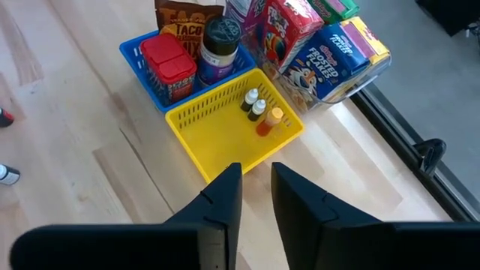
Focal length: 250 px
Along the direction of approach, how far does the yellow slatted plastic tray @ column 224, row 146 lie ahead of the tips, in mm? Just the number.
229
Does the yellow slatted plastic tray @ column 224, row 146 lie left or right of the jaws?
left
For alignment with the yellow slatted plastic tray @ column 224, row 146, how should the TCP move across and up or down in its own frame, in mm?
left: 32, down: 86
